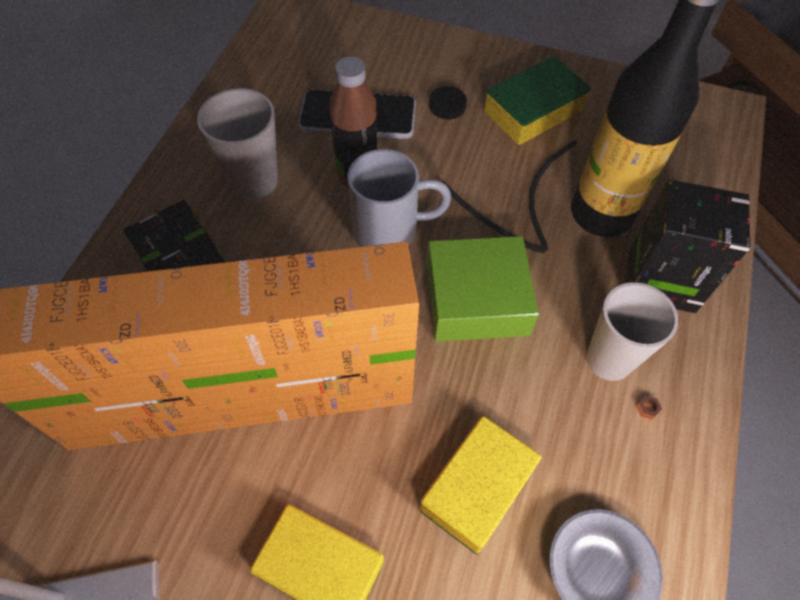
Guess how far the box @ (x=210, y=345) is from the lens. 48.6 cm
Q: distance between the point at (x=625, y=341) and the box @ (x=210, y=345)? 35.3 cm
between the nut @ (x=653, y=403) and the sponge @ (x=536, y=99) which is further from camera the sponge
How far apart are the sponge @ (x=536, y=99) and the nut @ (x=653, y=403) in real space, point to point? 39.8 cm
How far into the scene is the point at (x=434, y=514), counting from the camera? 56.8 cm
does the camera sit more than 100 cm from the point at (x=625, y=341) no
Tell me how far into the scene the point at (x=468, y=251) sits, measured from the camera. 68.6 cm
